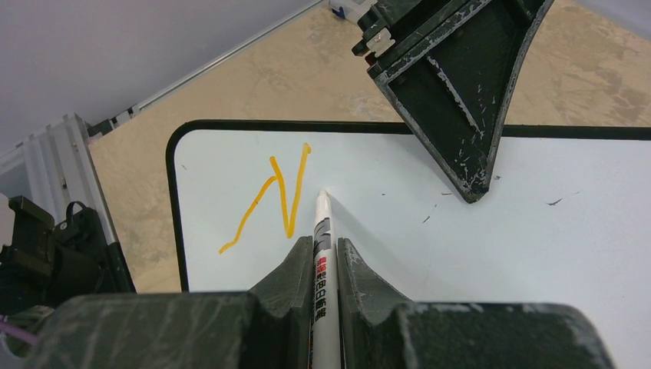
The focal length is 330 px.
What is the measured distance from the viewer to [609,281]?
0.17m

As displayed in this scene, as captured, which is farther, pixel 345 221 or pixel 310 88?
pixel 310 88

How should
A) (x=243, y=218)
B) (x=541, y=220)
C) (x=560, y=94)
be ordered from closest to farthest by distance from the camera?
1. (x=541, y=220)
2. (x=243, y=218)
3. (x=560, y=94)

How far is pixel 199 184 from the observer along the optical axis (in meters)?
0.20

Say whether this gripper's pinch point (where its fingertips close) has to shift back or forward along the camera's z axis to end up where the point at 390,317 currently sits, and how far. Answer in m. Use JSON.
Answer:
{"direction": "back", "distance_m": 0.115}

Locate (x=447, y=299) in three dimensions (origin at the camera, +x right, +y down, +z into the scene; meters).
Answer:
(0.064, 0.061, 0.185)

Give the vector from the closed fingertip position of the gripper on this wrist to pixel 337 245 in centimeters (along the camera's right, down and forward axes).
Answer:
(0.4, -0.5, -2.0)

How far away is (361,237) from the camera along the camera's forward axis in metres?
0.19

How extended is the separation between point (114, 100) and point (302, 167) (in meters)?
0.52

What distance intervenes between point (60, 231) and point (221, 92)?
0.28 metres

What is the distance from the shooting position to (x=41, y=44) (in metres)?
0.44

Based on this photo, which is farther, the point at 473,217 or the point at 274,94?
the point at 274,94

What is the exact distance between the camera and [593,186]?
162 millimetres

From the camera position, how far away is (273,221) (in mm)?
199

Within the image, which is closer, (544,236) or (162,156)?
(544,236)

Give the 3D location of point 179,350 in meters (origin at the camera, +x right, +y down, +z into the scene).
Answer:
(-0.014, 0.015, 0.030)

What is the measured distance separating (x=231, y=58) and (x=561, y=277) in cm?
55.0

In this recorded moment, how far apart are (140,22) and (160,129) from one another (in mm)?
161

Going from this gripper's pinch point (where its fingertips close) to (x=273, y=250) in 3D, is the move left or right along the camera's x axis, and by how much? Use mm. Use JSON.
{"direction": "left", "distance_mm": 33}

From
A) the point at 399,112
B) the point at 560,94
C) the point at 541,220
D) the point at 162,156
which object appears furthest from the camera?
the point at 162,156

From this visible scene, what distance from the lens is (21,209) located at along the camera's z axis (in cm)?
29.0

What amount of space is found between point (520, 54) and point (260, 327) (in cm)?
15.0

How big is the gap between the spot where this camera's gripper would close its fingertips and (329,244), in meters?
0.02

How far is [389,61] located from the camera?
13.5 centimetres

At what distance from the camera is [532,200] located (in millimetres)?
170

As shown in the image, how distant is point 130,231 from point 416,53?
429mm

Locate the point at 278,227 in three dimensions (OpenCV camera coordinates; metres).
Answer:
(-0.032, 0.022, 0.199)
